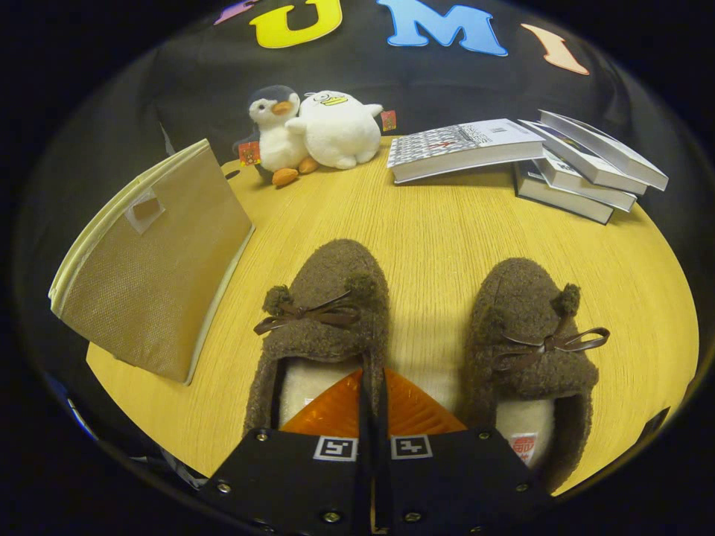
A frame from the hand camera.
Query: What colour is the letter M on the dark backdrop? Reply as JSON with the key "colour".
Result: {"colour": "blue"}
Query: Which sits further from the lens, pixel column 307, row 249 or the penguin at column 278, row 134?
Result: The penguin at column 278, row 134.
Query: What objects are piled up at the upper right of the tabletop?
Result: They are hardcover books.
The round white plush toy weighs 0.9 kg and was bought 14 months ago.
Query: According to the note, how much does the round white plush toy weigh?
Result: 0.9 kg
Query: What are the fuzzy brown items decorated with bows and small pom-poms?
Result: A pair of slippers
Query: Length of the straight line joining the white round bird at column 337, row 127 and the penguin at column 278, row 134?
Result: 10.9 centimetres.
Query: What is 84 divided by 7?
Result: 12
